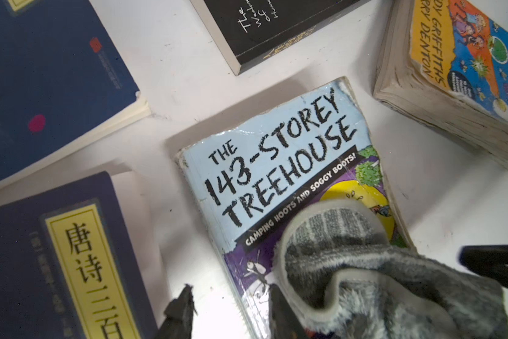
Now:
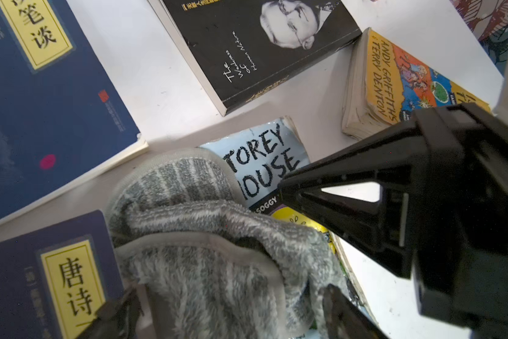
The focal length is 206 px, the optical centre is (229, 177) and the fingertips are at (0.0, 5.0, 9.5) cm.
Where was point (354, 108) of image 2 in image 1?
[392, 68]
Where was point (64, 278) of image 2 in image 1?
[71, 244]
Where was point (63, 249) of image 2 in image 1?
[69, 214]
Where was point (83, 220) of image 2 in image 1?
[88, 182]
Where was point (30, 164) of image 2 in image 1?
[18, 125]
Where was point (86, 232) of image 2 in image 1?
[93, 196]
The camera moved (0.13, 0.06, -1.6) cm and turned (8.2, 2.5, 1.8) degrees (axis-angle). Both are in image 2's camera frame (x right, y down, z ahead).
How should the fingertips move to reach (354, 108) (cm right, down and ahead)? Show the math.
Same point in image 1: (392, 68)
Lens distortion: small
Without the rotation = (392, 68) rotated by (-8.2, -2.5, -1.8) degrees = (366, 102)
Disparity in x = 366 - 354 = 12 px
Pixels from centre = 366 - 229 = 137 px
Depth = (focal length * move right - pixels from centre * move ahead) / disparity = (206 * 0.13 - 137 * (-1.6)) / 12 = (26.78 - (-219.2)) / 12 = 245.98 / 12 = 20.5 cm
Right of the camera ~ 12.4 cm
Down from the camera ~ -6.5 cm
Offset = (right, down, depth) - fingertips = (12.4, -6.5, 20.5) - (0.0, 5.0, 9.5) = (12.4, -11.5, 11.0) cm
Between the fingers? no
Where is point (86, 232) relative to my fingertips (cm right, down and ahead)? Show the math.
Same point in image 1: (93, 196)
Lens distortion: small
Without the rotation = (93, 196) rotated by (-8.2, -2.5, -1.8) degrees = (77, 232)
Disparity in x = 77 - 86 = -9 px, too small to triangulate
Depth ~ 11.1 cm
Right of the camera ~ -7.7 cm
Down from the camera ~ 2.8 cm
Offset = (right, down, depth) - fingertips = (-7.7, 2.8, 11.1) - (0.0, 5.0, 9.5) = (-7.7, -2.2, 1.6) cm
Between the fingers? no
